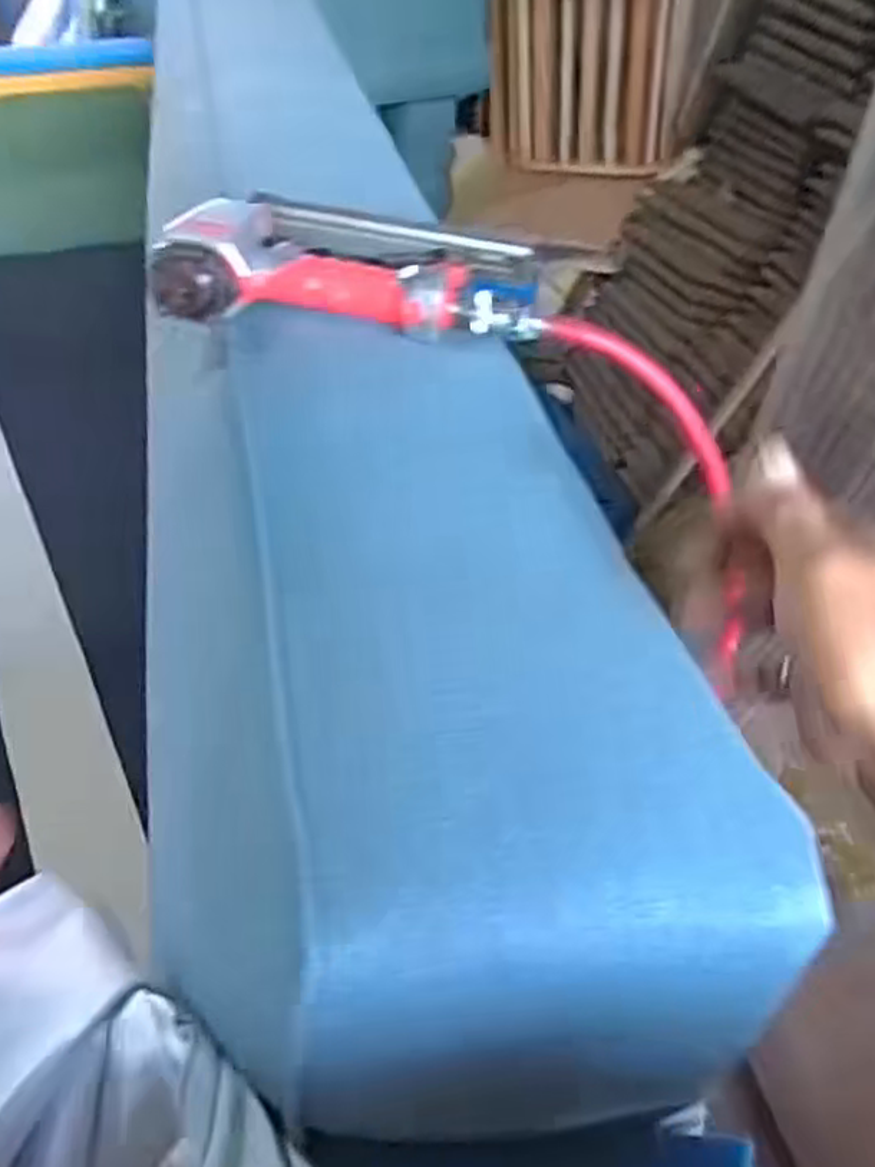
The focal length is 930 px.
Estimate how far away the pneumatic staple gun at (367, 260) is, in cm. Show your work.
Endpoints: (146, 265), (538, 285)
Physical span ≈ 24.1 cm
Span in pixels = √((538 − 146)² + (285 − 265)²) = 393 px
Depth = focal length × physical span ÷ span in pixels = 930 × 24.1 ÷ 393 = 57.0 cm
